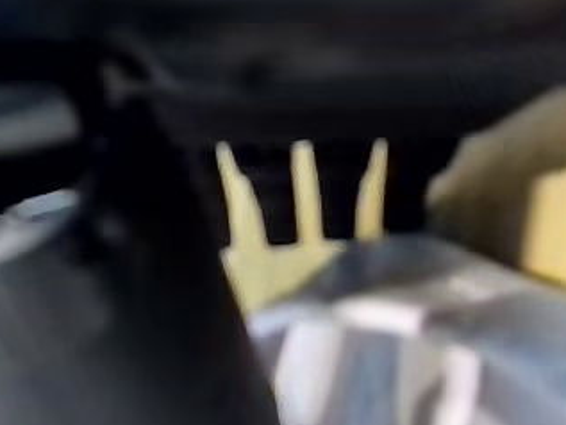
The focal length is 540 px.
**Question:** How far apart are pixel (477, 118) and pixel (427, 43) in real space, point to point?
**Answer:** The straight-line distance between pixel (477, 118) and pixel (427, 43) is 20 millimetres.

**Question:** From where the camera stands, is pixel (441, 281) or pixel (477, 118) closer?
**Answer:** Between pixel (477, 118) and pixel (441, 281), the nearer to the camera turns out to be pixel (477, 118).

**Question:** How far is pixel (363, 384) beyond pixel (552, 216) as seen from the camera?
**Answer:** The extra depth of pixel (363, 384) over pixel (552, 216) is 35 millimetres.

**Question:** What's the distance from my viewpoint to pixel (427, 43)?
**Answer:** By my estimate, pixel (427, 43) is 51 millimetres from the camera.

